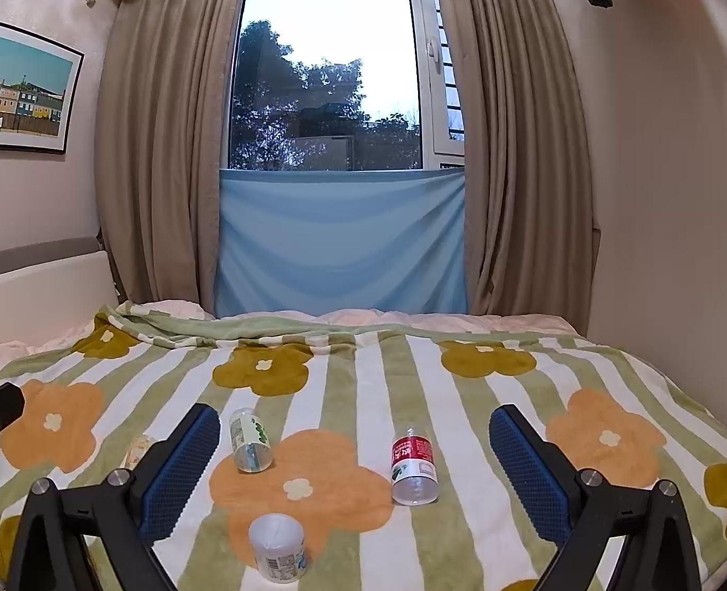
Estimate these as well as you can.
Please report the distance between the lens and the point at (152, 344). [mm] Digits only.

802

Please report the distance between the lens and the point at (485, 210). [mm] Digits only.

1131

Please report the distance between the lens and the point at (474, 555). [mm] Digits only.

275

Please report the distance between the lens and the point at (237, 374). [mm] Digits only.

721

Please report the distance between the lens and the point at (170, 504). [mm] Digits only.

63

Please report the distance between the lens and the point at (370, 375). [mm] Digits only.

727

